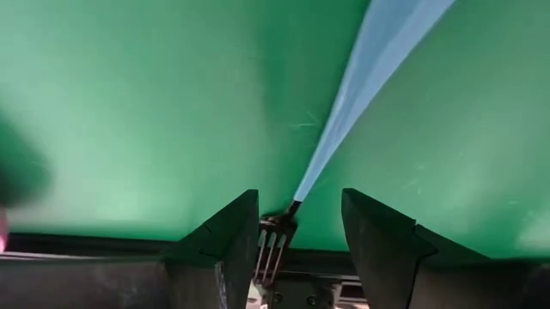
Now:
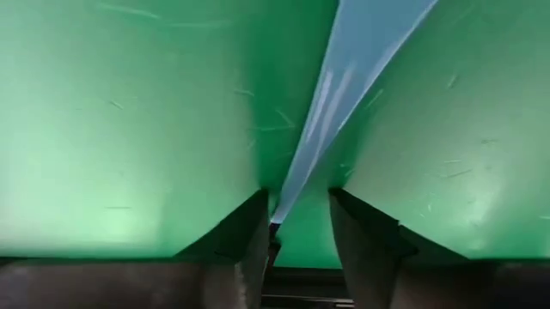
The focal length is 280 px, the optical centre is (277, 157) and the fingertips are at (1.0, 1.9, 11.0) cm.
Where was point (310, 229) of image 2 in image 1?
[323, 213]
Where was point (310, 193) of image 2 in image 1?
[326, 177]
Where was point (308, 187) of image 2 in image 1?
[326, 171]
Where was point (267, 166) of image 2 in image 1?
[291, 156]
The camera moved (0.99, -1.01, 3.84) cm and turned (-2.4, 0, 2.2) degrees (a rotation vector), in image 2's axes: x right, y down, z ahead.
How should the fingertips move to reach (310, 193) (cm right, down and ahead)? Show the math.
In image 1: (326, 177)
Lens distortion: small
Without the rotation = (326, 177) rotated by (2.4, 0, -2.2) degrees = (326, 163)
Disparity in y = 163 − 193 = -30 px
Pixels from centre = 163 − 157 = 6 px
Depth = (focal length × move down − pixels from centre × move ahead) / disparity = (280 × (-1.01) − 6 × 3.84) / (-30) = (-282.8 − 23.04) / (-30) = -305.84 / (-30) = 10.2 cm
Right of the camera = (x − centre x) × depth / focal length = (310 − 277) × 10.2 / 280 = 1.2 cm
Down from the camera = (y − centre y) × depth / focal length = (193 − 157) × 10.2 / 280 = 1.3 cm
Offset = (right, down, depth) − fingertips = (1.2, 1.3, 10.2) − (1.0, 1.9, 11.0) = (0.2, -0.6, -0.8) cm
Would closing now pinch that exact spot? yes
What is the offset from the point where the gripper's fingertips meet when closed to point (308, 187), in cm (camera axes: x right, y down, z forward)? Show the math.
In image 1: (326, 171)
Lens distortion: small
Without the rotation = (326, 171) rotated by (2.4, 0, -2.2) degrees = (326, 157)
Disparity in y = 157 − 187 = -30 px
Pixels from centre = 157 − 157 = 0 px
Depth = (focal length × move down − pixels from centre × move ahead) / disparity = (280 × (-1.01) − 0 × 3.84) / (-30) = (-282.8 − 0) / (-30) = -282.8 / (-30) = 9.4 cm
Right of the camera = (x − centre x) × depth / focal length = (308 − 277) × 9.4 / 280 = 1.0 cm
Down from the camera = (y − centre y) × depth / focal length = (187 − 157) × 9.4 / 280 = 1.0 cm
Offset = (right, down, depth) − fingertips = (1.0, 1.0, 9.4) − (1.0, 1.9, 11.0) = (0.0, -0.9, -1.6) cm
Would closing now pinch that exact spot? maybe
